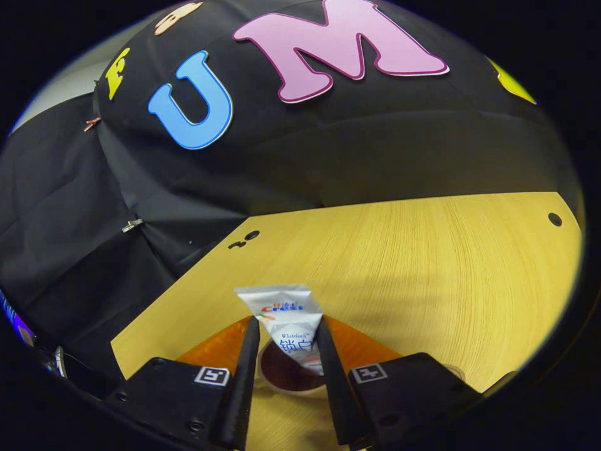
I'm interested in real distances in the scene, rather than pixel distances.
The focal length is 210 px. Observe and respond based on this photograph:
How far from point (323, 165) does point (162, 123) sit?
20.58 inches

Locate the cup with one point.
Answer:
[282,376]

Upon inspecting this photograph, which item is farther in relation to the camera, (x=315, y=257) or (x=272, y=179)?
(x=272, y=179)

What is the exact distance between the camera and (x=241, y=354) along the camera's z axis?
3.27 inches

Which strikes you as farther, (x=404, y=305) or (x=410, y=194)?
(x=410, y=194)

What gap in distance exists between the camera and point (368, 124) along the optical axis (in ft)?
1.166

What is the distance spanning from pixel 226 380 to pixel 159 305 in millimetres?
615

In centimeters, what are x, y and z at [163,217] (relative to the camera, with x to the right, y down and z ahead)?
(-58.4, -4.6, 71.4)

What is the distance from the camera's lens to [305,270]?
37.5 cm

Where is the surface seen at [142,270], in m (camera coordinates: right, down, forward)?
(-0.785, 0.254, 0.754)

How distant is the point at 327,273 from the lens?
34.6cm

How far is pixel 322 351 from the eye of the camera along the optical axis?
0.306 ft

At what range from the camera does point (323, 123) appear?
0.385 m

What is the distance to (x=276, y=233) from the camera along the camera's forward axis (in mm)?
570

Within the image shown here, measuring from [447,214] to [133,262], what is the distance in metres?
1.209

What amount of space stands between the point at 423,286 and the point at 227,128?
1.884 ft

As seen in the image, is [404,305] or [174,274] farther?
[174,274]

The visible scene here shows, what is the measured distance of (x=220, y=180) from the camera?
23.41 inches
